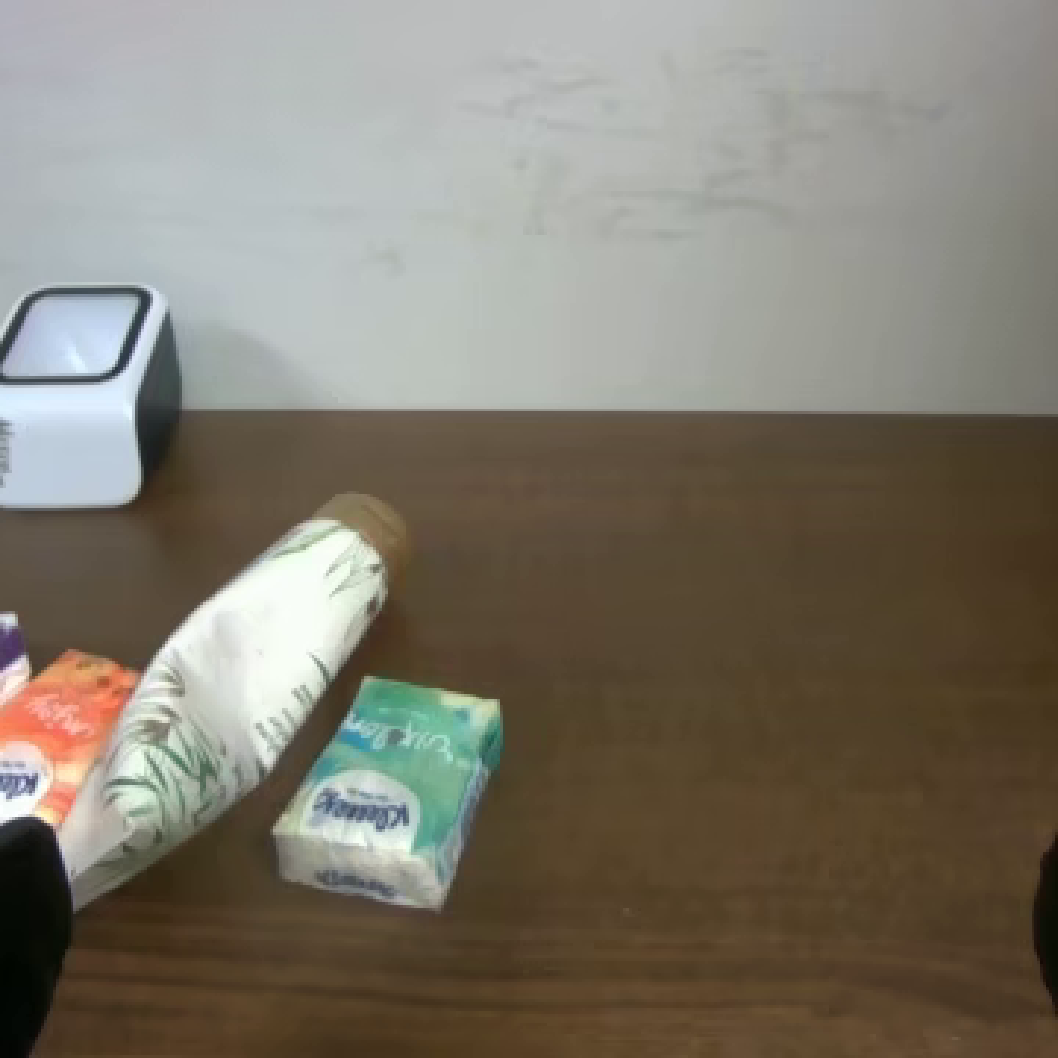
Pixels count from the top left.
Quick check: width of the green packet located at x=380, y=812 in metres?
I'd put it at 0.053 meters.
